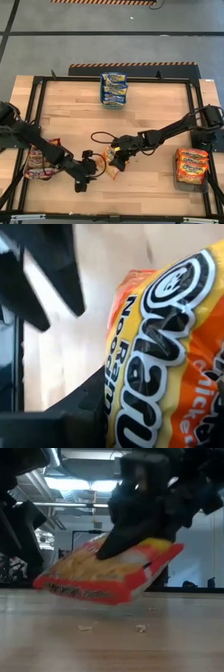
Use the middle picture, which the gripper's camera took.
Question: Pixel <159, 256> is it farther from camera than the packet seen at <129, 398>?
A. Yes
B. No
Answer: A. Yes

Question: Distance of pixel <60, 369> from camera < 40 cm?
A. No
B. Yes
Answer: B. Yes

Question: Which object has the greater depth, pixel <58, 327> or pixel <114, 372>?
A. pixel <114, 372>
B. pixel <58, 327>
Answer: B. pixel <58, 327>

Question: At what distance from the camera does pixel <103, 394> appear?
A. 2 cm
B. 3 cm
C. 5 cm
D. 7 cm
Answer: D. 7 cm

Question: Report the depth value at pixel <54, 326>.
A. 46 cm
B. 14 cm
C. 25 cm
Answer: C. 25 cm

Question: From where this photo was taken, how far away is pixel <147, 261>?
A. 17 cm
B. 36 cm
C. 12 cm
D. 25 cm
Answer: A. 17 cm

